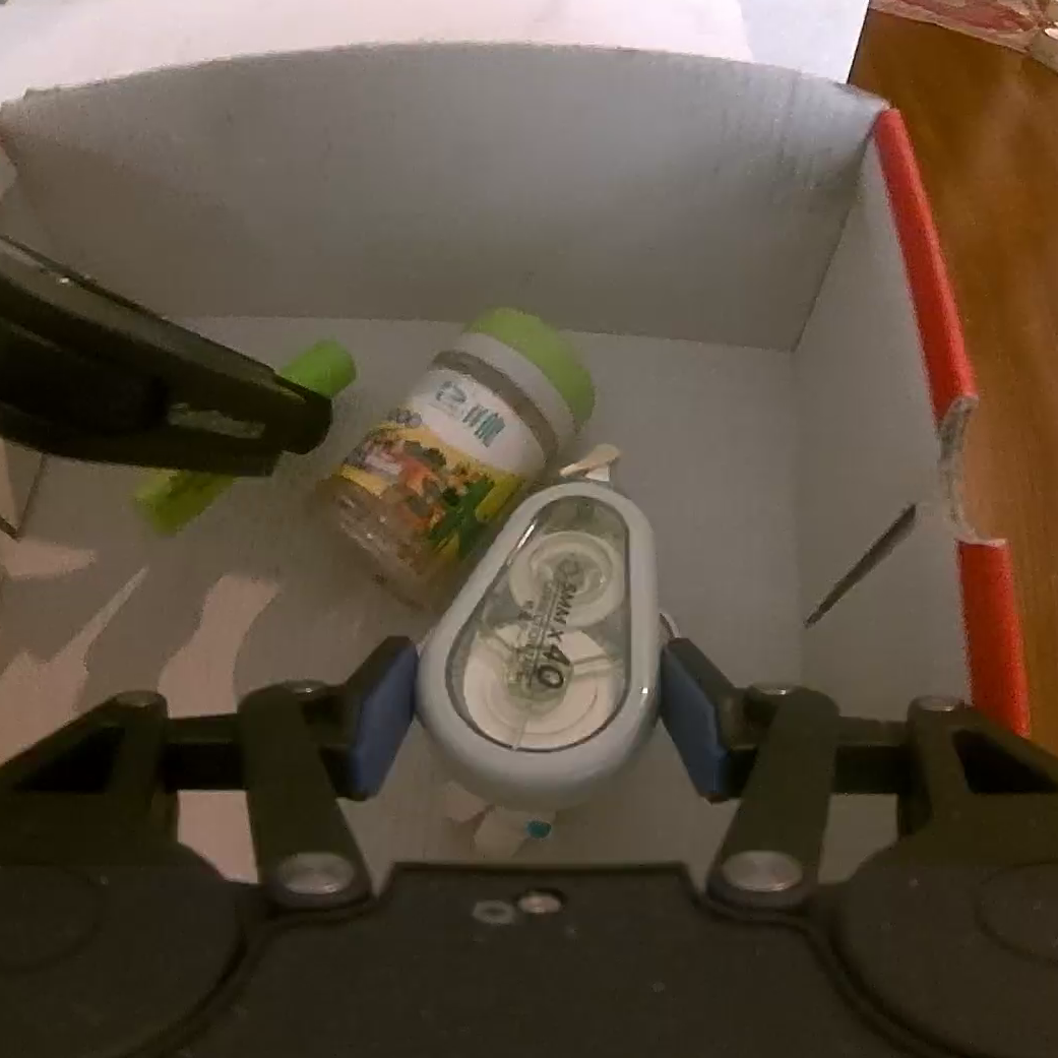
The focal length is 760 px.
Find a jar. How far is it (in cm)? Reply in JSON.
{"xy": [454, 456], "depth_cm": 19.3}
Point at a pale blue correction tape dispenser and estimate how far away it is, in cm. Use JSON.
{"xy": [549, 650], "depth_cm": 13.6}
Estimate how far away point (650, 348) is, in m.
0.26
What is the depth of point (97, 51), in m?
0.40
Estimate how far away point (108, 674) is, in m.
0.21
